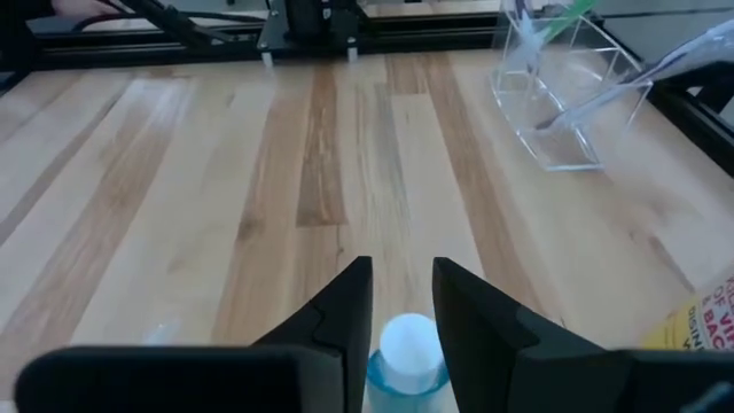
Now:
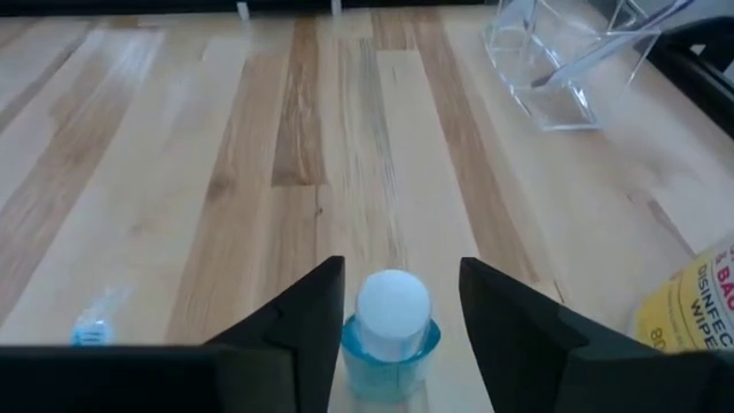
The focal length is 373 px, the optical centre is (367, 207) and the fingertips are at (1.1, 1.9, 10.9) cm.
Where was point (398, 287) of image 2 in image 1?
[415, 329]
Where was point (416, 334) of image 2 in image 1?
[431, 371]
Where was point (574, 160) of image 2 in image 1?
[577, 199]
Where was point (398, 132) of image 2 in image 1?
[412, 173]
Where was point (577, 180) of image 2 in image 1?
[581, 219]
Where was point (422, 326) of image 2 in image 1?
[436, 365]
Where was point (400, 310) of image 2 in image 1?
[417, 349]
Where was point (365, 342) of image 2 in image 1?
[387, 376]
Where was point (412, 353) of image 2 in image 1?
[428, 387]
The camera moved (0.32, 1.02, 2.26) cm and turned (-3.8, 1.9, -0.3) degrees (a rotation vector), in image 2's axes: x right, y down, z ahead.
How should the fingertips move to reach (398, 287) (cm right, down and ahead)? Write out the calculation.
Match in image 1: (415, 329)
Lens distortion: small
Corrected for the turn = (415, 329) rotated by (3.8, -1.9, 0.3) degrees = (401, 302)
Parallax in y = 302 - 287 = 15 px
Pixels from centre = 302 - 207 = 95 px
Depth = (focal length × move down - pixels from centre × move ahead) / parallax = (373 × 1.02 - 95 × 2.26) / 15 = (380.46 - 214.7) / 15 = 165.76 / 15 = 11.1 cm
Right of the camera = (x - centre x) × depth / focal length = (398 - 367) × 11.1 / 373 = 0.9 cm
Down from the camera = (y - centre y) × depth / focal length = (287 - 207) × 11.1 / 373 = 2.4 cm
From the fingertips = (right, down, depth) - fingertips = (0.9, 2.4, 11.1) - (1.1, 1.9, 10.9) = (-0.2, 0.5, 0.2) cm
Would the fingertips close on that exact spot? yes
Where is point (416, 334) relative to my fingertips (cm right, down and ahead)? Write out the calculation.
Match in image 1: (431, 371)
Lens distortion: small
Corrected for the turn = (431, 371) rotated by (3.8, -1.9, 0.3) degrees = (416, 342)
Parallax in y = 342 - 334 = 8 px, too small to triangulate
Estimated depth ≈ 10.9 cm
Right of the camera = (x - centre x) × depth / focal length = (416 - 367) × 10.9 / 373 = 1.4 cm
Down from the camera = (y - centre y) × depth / focal length = (334 - 207) × 10.9 / 373 = 3.7 cm
From the fingertips = (right, down, depth) - fingertips = (1.4, 3.7, 10.9) - (1.1, 1.9, 10.9) = (0.3, 1.8, 0.0) cm
Would the fingertips close on that exact spot? maybe
